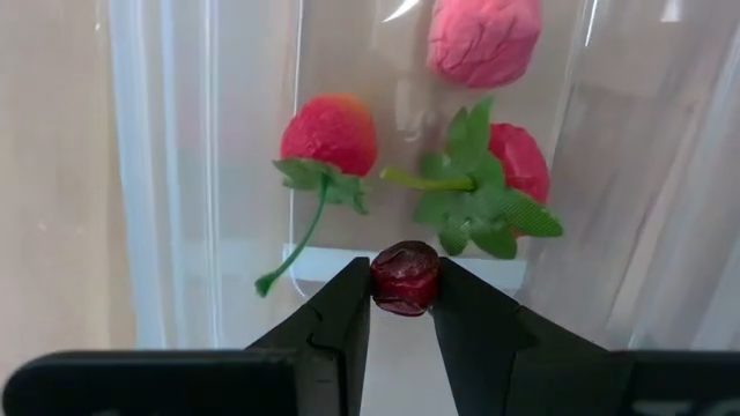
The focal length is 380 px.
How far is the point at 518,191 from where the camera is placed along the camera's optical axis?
95mm

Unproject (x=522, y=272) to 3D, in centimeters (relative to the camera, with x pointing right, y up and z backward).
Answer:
(5.1, -2.1, -12.8)

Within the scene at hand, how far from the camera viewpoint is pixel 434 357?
136 millimetres

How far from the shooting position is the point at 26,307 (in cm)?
11.5

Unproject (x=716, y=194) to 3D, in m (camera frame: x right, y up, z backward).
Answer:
(0.116, 0.006, -0.125)

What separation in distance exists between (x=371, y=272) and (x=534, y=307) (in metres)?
0.07

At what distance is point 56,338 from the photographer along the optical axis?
119mm

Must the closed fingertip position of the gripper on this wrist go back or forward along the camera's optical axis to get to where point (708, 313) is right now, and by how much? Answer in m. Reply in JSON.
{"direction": "forward", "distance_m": 0.032}

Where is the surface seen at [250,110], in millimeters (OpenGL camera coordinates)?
(-34, 28, -103)

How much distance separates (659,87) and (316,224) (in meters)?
0.11

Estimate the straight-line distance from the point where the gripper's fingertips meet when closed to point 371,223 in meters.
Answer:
0.02

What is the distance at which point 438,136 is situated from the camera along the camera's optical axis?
0.11 meters

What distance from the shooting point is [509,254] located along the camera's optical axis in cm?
10.5

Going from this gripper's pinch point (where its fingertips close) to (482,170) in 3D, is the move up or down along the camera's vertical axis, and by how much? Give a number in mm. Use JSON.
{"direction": "up", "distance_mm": 30}

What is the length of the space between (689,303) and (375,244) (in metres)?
0.12

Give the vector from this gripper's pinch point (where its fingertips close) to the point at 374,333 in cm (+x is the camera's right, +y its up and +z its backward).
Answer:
(-1.0, -2.3, -2.0)

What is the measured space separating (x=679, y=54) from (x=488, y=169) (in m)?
0.07

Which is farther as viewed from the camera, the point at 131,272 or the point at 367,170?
the point at 131,272

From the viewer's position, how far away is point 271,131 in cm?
10.6

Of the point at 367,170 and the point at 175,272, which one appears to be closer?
the point at 367,170

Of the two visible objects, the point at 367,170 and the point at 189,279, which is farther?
the point at 189,279

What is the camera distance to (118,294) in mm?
117

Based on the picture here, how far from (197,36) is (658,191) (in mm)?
148

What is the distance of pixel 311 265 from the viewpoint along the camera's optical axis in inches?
4.65

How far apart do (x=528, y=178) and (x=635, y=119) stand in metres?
0.05
